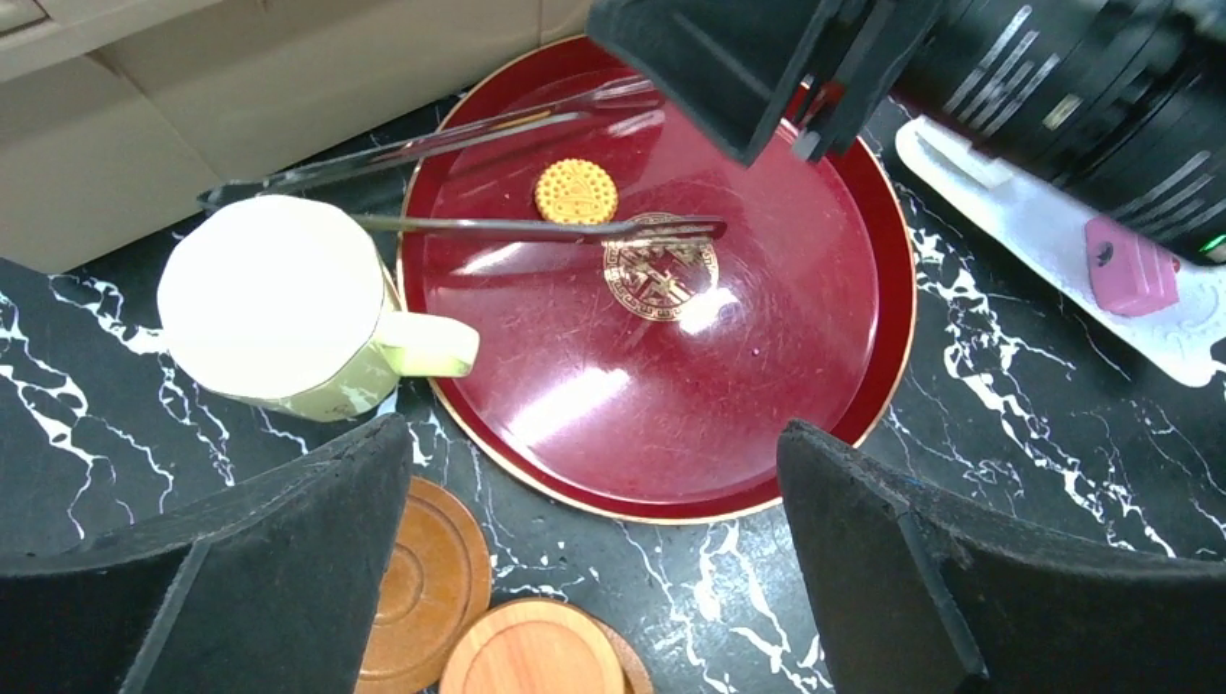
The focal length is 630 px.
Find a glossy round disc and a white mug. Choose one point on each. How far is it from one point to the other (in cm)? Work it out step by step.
Glossy round disc: pixel (661, 347), depth ≈ 36.7 cm
White mug: pixel (291, 333), depth ≈ 23.6 cm
Offset across the image ≈ 15.3 cm
Depth offset = 36.7 - 23.6 = 13.1 cm
Straight-line distance = √(offset across the image² + depth offset²) = √(15.3² + 13.1²) = 20.1 cm
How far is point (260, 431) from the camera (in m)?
0.332
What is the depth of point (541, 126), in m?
0.392
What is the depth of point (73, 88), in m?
0.239
